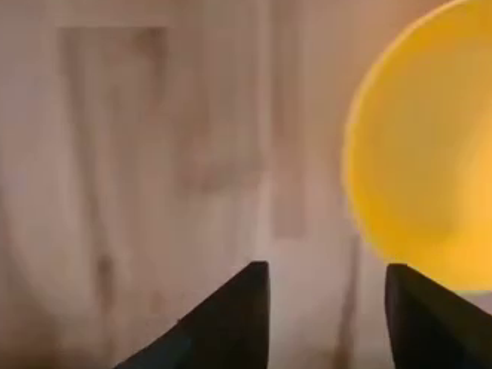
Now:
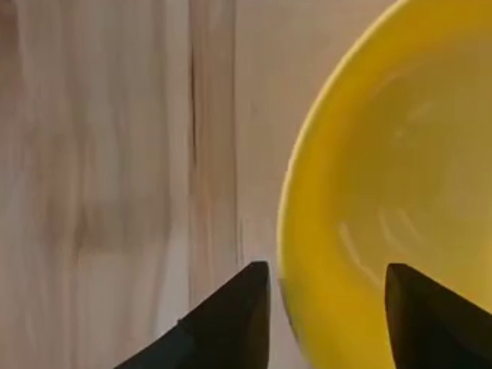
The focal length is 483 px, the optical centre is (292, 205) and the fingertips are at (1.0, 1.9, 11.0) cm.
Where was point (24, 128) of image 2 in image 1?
[170, 117]
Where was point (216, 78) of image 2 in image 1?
[287, 76]
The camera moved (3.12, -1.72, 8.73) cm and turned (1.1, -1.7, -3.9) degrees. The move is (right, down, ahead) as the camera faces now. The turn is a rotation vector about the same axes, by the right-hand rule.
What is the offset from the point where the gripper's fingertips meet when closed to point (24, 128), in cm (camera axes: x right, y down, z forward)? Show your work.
In image 1: (170, 117)
Lens distortion: small
With the camera's turn undone = (170, 117) rotated by (-1.1, 1.7, 3.9) degrees = (191, 120)
Parallax in x = 191 − 24 = 167 px
Pixels from centre = 191 − 292 = -101 px
Depth = (focal length × move right − pixels from centre × move ahead) / parallax = (483 × 3.12 − (-101) × 8.73) / 167 = (1506.96 − (-881.73)) / 167 = 2388.69 / 167 = 14.3 cm
Right of the camera = (x − centre x) × depth / focal length = (24 − 292) × 14.3 / 483 = -7.9 cm
Down from the camera = (y − centre y) × depth / focal length = (128 − 205) × 14.3 / 483 = -2.3 cm
Offset = (right, down, depth) − fingertips = (-7.9, -2.3, 14.3) − (1.0, 1.9, 11.0) = (-8.9, -4.2, 3.3) cm
Between the fingers? no
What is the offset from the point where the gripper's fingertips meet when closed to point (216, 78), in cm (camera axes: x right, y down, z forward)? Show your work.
In image 1: (287, 76)
Lens distortion: small
With the camera's turn undone = (287, 76) rotated by (-1.1, 1.7, 3.9) degrees = (310, 86)
Parallax in x = 310 − 216 = 94 px
Pixels from centre = 310 − 292 = 18 px
Depth = (focal length × move right − pixels from centre × move ahead) / parallax = (483 × 3.12 − 18 × 8.73) / 94 = (1506.96 − 157.14) / 94 = 1349.82 / 94 = 14.4 cm
Right of the camera = (x − centre x) × depth / focal length = (216 − 292) × 14.4 / 483 = -2.3 cm
Down from the camera = (y − centre y) × depth / focal length = (78 − 205) × 14.4 / 483 = -3.8 cm
Offset = (right, down, depth) − fingertips = (-2.3, -3.8, 14.4) − (1.0, 1.9, 11.0) = (-3.3, -5.7, 3.4) cm
Between the fingers? no
